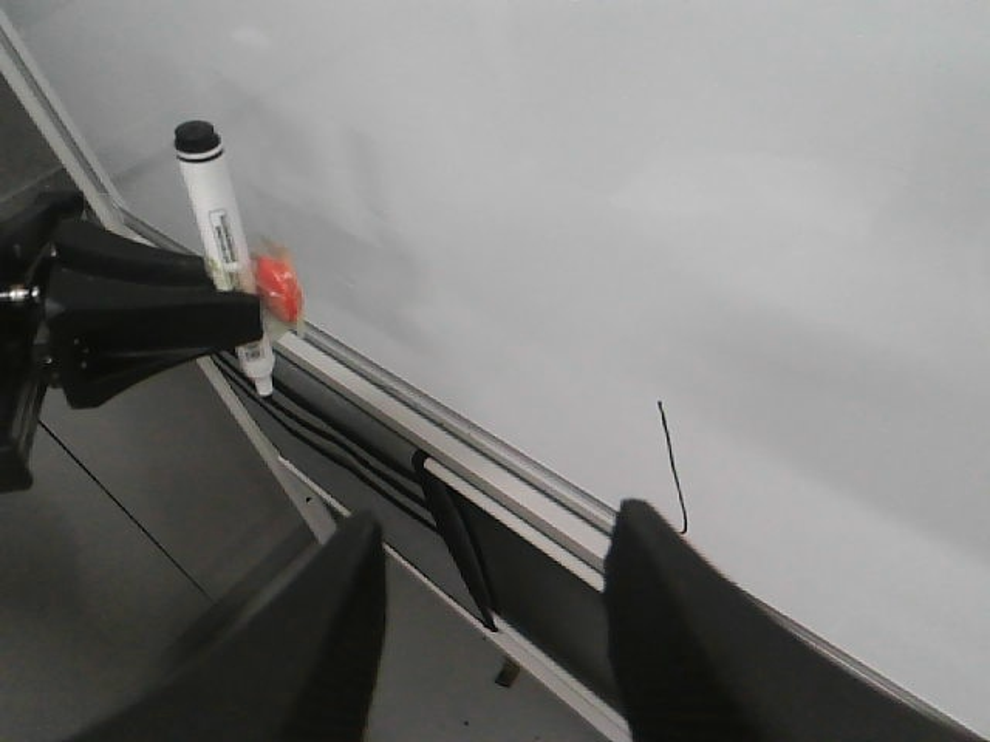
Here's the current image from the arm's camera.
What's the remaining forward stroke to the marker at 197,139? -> 17.8cm
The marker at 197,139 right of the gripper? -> No
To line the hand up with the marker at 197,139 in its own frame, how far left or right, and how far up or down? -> Left by 10.4cm and up by 4.8cm
